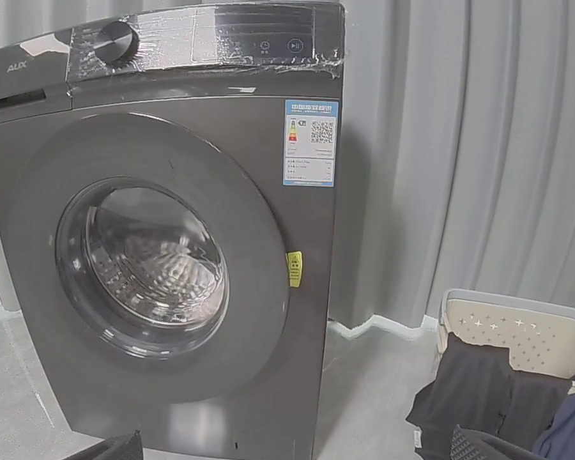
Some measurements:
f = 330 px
Along the camera's viewing axis, the spot at pixel (161, 444) is 61.8 centimeters out.
Comparing the spot at pixel (172, 424) with the spot at pixel (511, 110), the object at greater depth is the spot at pixel (511, 110).
Of the spot at pixel (426, 124) and the spot at pixel (298, 174), the one farther from the camera is the spot at pixel (426, 124).
The spot at pixel (472, 255) sits 105.6 centimeters from the camera.
The distance from the camera to the spot at pixel (70, 312) comes out to 50.5 centimeters.
The spot at pixel (70, 312) and the spot at pixel (511, 110) are 131.9 centimeters apart.
